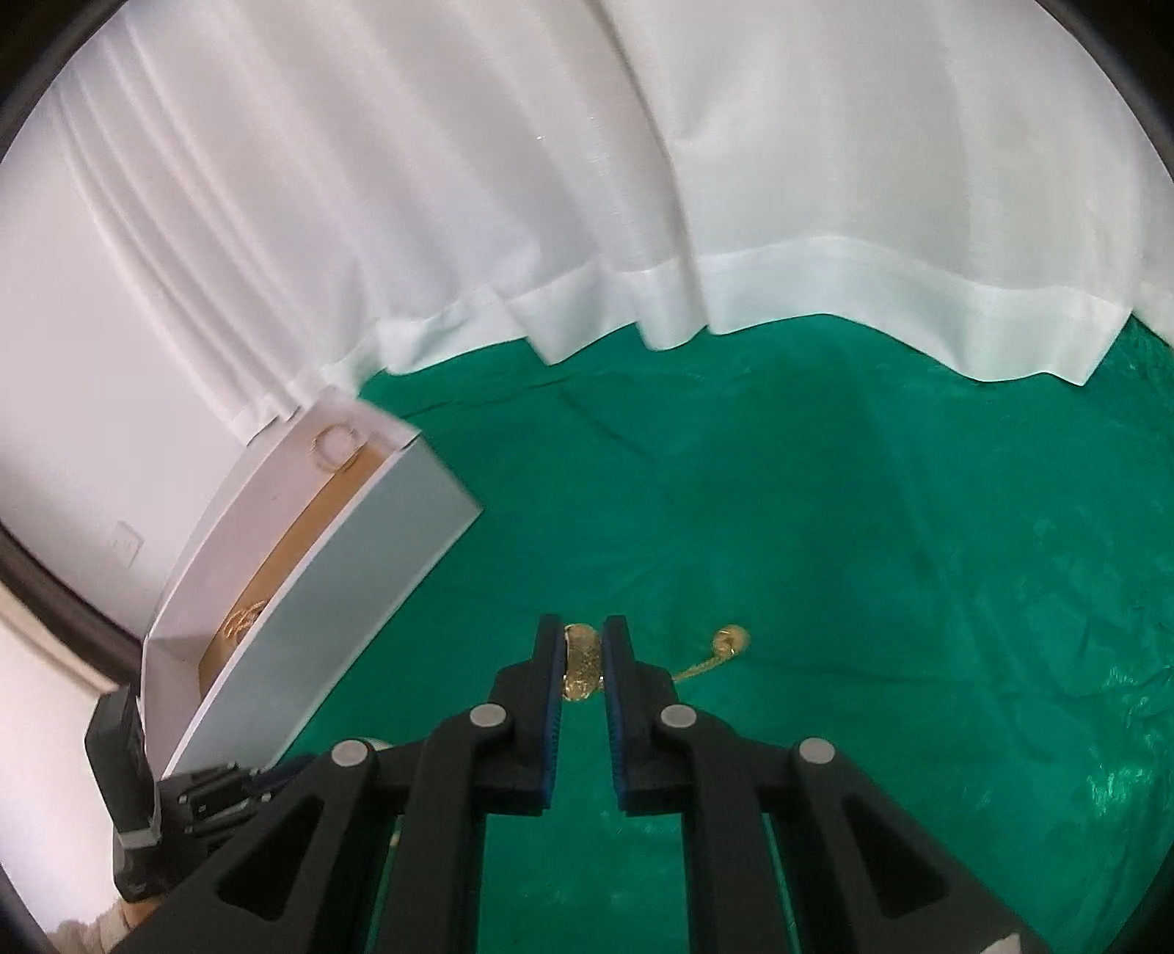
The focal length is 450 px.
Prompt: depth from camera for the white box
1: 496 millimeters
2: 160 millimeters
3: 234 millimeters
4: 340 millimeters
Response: 4

